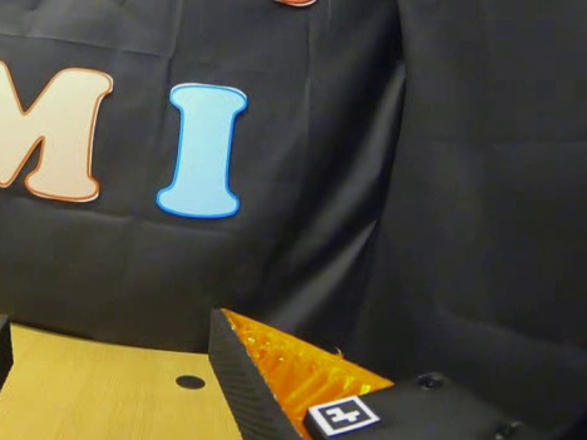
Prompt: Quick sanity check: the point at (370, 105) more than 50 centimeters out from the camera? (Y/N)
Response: Y

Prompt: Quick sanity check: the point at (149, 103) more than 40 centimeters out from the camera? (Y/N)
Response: Y

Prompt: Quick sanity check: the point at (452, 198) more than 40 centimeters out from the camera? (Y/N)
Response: Y

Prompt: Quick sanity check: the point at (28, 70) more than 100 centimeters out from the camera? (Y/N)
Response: N

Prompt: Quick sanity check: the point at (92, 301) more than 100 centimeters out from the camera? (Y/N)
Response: N

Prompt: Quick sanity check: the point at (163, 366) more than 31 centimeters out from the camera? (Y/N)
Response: Y

